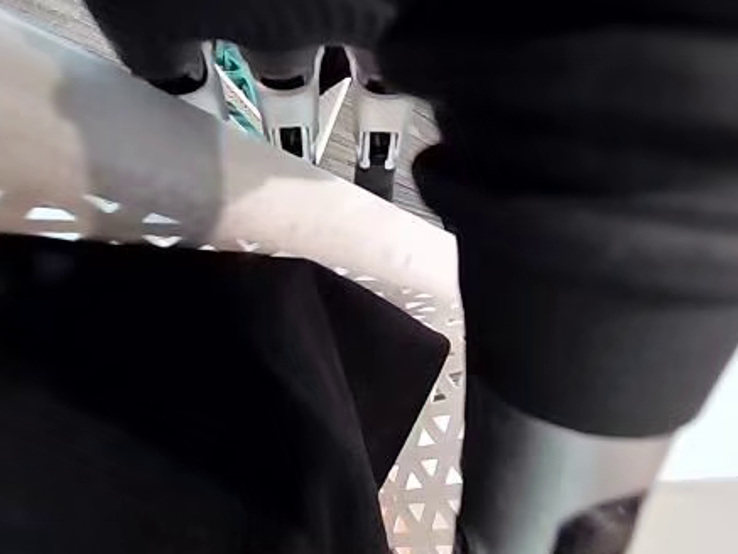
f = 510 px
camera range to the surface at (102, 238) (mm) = 96
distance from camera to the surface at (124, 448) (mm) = 92
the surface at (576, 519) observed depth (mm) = 67
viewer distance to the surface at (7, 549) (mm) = 77
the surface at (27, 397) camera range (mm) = 88
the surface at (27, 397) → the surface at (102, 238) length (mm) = 31
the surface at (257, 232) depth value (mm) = 113
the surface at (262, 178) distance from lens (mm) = 110
